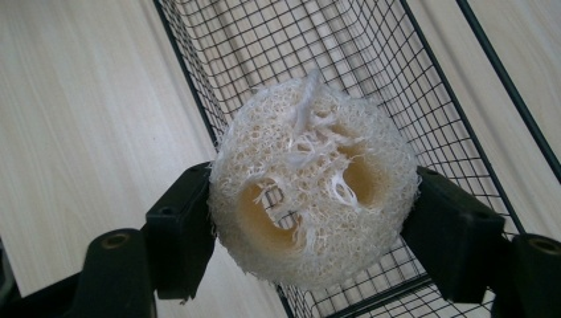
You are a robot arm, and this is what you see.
Prompt: Order the basket @ column 250, row 43 and the pale loofah sponge @ column 314, row 149 by distance to the camera: which is closest?
Response: The pale loofah sponge.

Prompt: teleop here, will the pale loofah sponge @ column 314, row 149 fit between the pads at 0.1 metres open?
Response: Yes.

Prompt: What is the direct line distance between the pale loofah sponge @ column 314, row 149 and the basket @ column 250, row 43?
Response: 0.226 metres.

